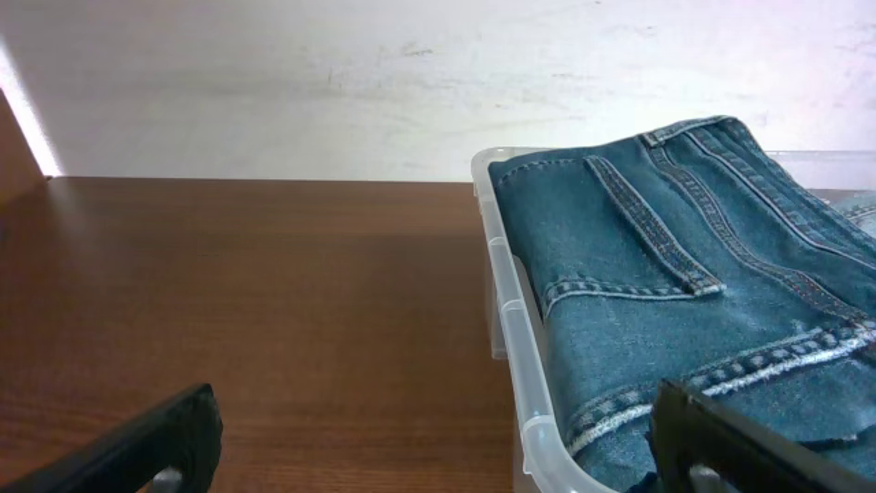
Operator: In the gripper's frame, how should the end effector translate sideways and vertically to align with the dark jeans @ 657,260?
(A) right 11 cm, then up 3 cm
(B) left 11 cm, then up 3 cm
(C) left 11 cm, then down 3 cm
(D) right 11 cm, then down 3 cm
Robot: (D) right 11 cm, then down 3 cm
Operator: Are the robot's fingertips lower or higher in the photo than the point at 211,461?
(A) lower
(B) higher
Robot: (B) higher
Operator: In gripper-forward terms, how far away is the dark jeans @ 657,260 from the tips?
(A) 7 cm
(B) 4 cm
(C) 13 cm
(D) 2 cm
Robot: (C) 13 cm
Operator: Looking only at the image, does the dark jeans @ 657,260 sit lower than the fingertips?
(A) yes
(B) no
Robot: (B) no
